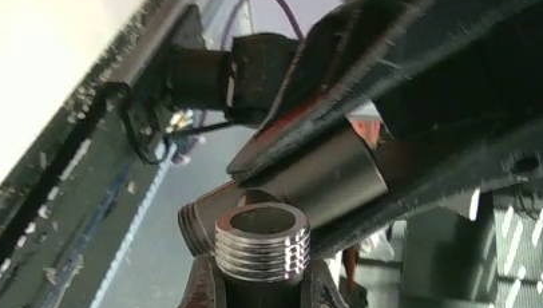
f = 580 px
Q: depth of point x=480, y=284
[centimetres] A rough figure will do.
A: 442
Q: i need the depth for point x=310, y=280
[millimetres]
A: 113
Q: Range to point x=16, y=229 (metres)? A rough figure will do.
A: 0.39
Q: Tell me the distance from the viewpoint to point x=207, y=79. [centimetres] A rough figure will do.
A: 57
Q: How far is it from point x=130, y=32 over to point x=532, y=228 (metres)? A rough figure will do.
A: 4.80
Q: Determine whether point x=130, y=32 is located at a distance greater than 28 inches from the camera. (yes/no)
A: no
